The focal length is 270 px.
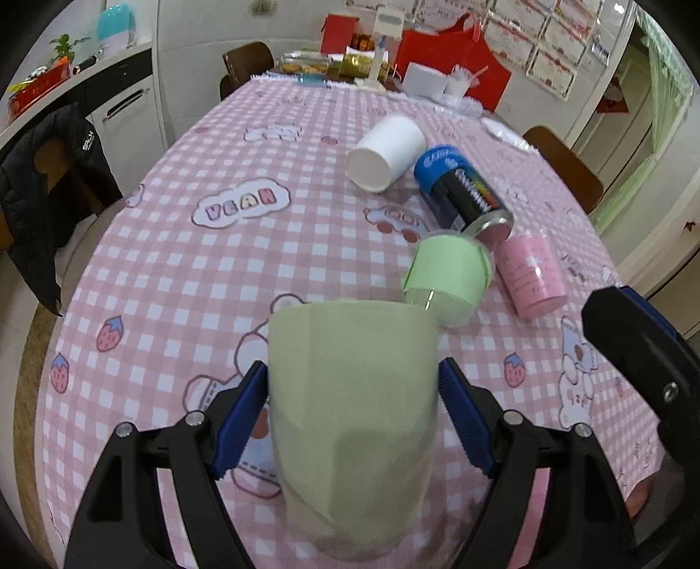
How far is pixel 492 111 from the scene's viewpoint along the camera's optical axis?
0.778 meters

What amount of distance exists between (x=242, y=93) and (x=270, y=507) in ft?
2.017

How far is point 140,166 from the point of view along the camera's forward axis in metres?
0.874

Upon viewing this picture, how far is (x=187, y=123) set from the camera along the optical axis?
37.52 inches

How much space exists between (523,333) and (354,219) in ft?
0.643

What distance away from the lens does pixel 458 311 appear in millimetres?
172

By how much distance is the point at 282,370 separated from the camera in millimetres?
98

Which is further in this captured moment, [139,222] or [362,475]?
[139,222]

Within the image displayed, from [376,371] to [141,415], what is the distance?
6.17 inches

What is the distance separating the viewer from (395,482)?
3.15 inches

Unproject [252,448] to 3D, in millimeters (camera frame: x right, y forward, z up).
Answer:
(-59, 132, -92)

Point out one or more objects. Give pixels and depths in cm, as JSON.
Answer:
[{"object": "checked counter", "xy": [175, 272], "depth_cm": 18.0}, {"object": "pale green cup", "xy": [352, 420], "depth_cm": 8.4}]

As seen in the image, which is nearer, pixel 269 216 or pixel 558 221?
pixel 269 216

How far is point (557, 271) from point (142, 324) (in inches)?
13.54

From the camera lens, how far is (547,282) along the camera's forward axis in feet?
0.618

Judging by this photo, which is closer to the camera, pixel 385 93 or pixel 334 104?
pixel 334 104

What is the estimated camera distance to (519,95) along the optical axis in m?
0.817

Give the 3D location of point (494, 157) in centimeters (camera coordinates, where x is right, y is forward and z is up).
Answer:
(29.0, 44.2, 27.4)
